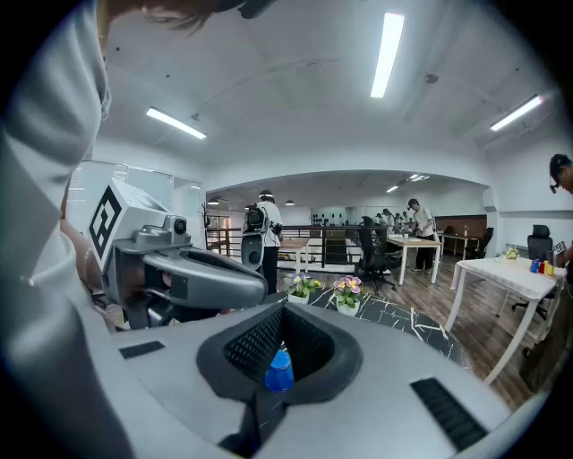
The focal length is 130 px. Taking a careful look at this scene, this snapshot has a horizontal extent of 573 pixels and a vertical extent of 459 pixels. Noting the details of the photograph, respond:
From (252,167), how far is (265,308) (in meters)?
3.29

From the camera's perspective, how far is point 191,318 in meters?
0.11

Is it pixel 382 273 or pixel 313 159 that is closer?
pixel 382 273

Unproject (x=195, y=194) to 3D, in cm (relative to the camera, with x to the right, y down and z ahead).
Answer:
(-248.4, -111.6, 324.9)

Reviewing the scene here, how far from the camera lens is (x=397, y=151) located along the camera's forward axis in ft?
6.48

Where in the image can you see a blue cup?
(279, 369)

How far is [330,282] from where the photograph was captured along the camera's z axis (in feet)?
7.29

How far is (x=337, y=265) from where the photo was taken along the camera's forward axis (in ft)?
9.47

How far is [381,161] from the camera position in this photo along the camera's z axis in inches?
83.37

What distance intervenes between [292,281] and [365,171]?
278.5 centimetres

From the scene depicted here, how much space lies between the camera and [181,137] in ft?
6.93

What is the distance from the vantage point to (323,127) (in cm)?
222.7

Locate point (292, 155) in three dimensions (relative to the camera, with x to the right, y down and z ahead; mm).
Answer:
(133, -1648, 2554)

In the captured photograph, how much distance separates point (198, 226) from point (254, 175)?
80.59 inches

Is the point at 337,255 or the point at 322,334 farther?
the point at 337,255

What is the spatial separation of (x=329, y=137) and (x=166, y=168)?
11.998 feet

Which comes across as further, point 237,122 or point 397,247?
point 397,247

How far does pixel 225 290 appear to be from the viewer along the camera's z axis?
0.09 meters
